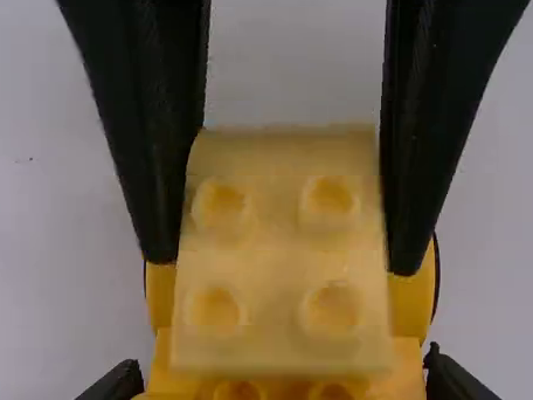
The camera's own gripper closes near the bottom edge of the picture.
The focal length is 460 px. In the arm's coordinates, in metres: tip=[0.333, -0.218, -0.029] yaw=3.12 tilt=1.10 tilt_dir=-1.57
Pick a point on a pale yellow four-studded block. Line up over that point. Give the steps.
Pale yellow four-studded block: at (283, 201)
Going straight down, the gripper lands at: (284, 383)
Offset right in the picture ≈ 0.003 m
Offset up in the picture ≈ 0.021 m
Picture right, in the arm's axes = (cos(yaw), sin(yaw)) = (cos(3.12), sin(3.12)) = (-1.000, 0.022)
Picture up, in the arm's axes = (-sin(yaw), cos(yaw)) = (-0.022, -1.000)
Move = offset right × picture right + offset up × picture up = 0.003 × (-1.000, 0.022) + 0.021 × (-0.022, -1.000) = (-0.003, -0.021) m
Target = tip + move = (0.333, -0.218) + (-0.003, -0.021) = (0.330, -0.239) m
Length of the move = √((-0.003)² + (-0.021)²) = 0.021 m
Already lined up (within 0.02 m)? 0.021 ≥ 0.02, so no
